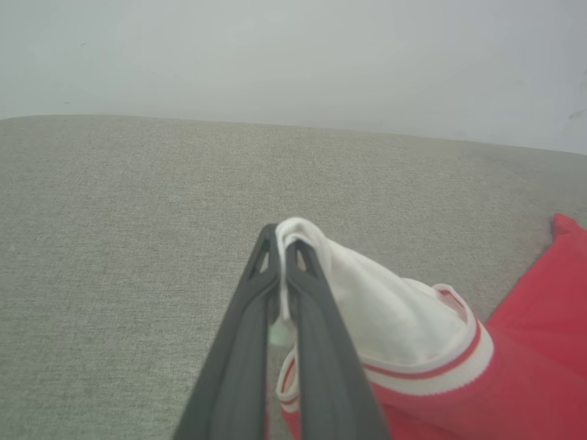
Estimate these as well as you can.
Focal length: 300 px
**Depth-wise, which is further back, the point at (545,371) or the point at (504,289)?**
point at (504,289)

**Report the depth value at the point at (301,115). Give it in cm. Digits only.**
62.1

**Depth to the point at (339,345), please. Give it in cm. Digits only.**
6.4

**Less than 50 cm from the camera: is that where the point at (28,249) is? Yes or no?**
yes

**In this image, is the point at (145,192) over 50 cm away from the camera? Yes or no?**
no

